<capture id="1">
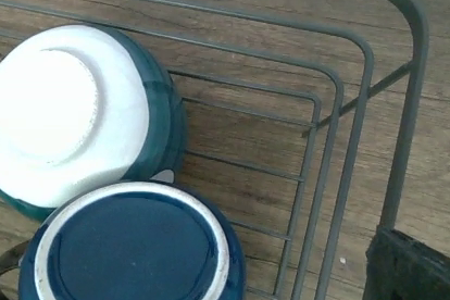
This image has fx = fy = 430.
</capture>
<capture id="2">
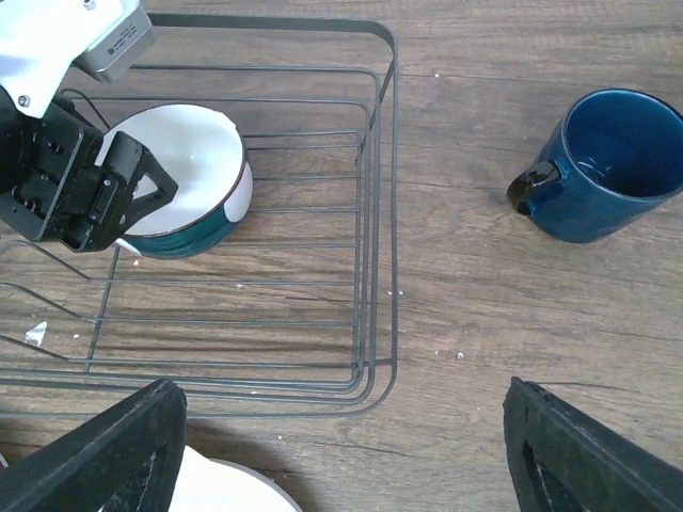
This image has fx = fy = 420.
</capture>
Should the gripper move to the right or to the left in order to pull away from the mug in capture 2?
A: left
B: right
A
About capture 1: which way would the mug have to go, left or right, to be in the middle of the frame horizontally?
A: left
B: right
B
